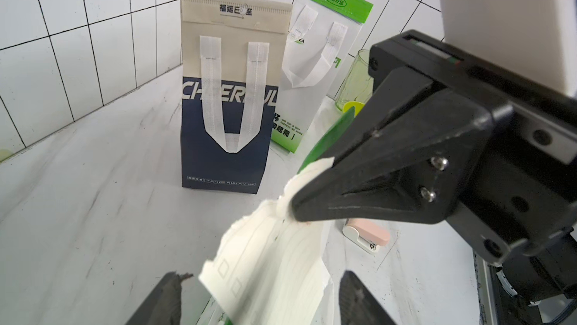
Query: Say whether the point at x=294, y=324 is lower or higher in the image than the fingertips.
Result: Lower
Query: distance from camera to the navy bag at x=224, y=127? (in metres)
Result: 0.336 metres
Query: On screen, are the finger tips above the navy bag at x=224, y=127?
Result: Nope
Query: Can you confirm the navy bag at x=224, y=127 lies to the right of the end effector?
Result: Nope
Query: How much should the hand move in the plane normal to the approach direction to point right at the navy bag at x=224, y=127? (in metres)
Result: Left: 0.038 metres / down: 0.055 metres
